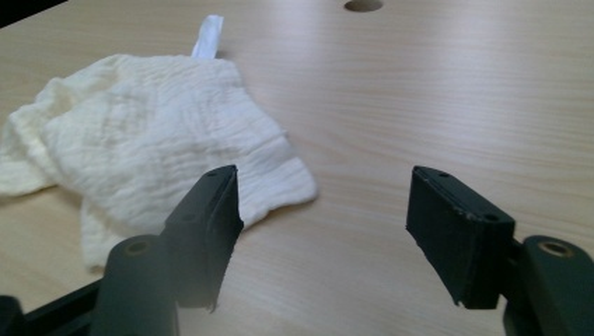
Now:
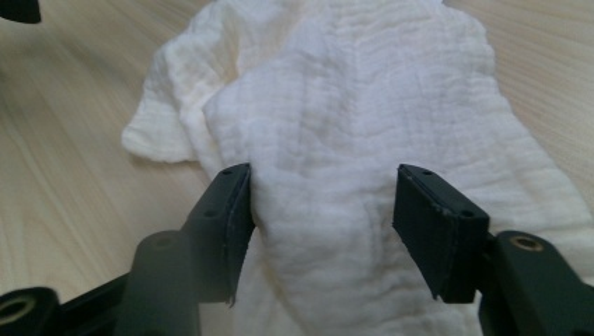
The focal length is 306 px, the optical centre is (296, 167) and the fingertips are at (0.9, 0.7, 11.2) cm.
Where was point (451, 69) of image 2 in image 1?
[215, 87]
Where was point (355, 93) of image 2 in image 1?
[154, 111]
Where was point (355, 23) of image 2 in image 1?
[155, 77]
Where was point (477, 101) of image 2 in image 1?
[231, 100]
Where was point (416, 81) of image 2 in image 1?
[192, 96]
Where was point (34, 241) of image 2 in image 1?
out of view
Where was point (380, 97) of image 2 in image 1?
[170, 109]
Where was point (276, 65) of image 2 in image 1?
[89, 101]
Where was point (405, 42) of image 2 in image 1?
[186, 80]
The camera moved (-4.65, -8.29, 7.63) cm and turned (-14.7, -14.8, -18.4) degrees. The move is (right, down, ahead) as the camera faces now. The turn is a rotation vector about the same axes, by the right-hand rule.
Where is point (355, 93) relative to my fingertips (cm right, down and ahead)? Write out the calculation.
In image 1: (154, 111)
Lens distortion: small
Without the rotation = (154, 111) rotated by (14.7, 14.8, 18.4) degrees = (269, 1)
Shift in y = 1 − 93 = -92 px
Pixels from centre = 1 − 167 = -166 px
Depth = (focal length × move down − pixels from centre × move ahead) / shift = (306 × (-8.29) − (-166) × 7.63) / (-92) = (-2536.74 − (-1266.58)) / (-92) = -1270.16 / (-92) = 13.8 cm
Right of the camera = (x − centre x) × depth / focal length = (355 − 296) × 13.8 / 306 = 2.7 cm
Down from the camera = (y − centre y) × depth / focal length = (93 − 167) × 13.8 / 306 = -3.3 cm
Offset = (right, down, depth) − fingertips = (2.7, -3.3, 13.8) − (0.9, 0.7, 11.2) = (1.8, -4.0, 2.6) cm
Is that point where the fingertips would close? no
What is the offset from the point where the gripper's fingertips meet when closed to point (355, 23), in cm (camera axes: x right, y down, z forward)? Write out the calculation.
In image 1: (155, 77)
Lens distortion: small
Without the rotation = (155, 77) rotated by (14.7, 14.8, 18.4) degrees = (279, -38)
Shift in x = 279 − 355 = -76 px
Pixels from centre = 279 − 296 = -17 px
Depth = (focal length × move right − pixels from centre × move ahead) / shift = (306 × (-4.65) − (-17) × 7.63) / (-76) = (-1422.9 − (-129.71)) / (-76) = -1293.19 / (-76) = 17.0 cm
Right of the camera = (x − centre x) × depth / focal length = (355 − 296) × 17.0 / 306 = 3.3 cm
Down from the camera = (y − centre y) × depth / focal length = (23 − 167) × 17.0 / 306 = -8.0 cm
Offset = (right, down, depth) − fingertips = (3.3, -8.0, 17.0) − (0.9, 0.7, 11.2) = (2.4, -8.7, 5.8) cm
Is that point where the fingertips would close? no
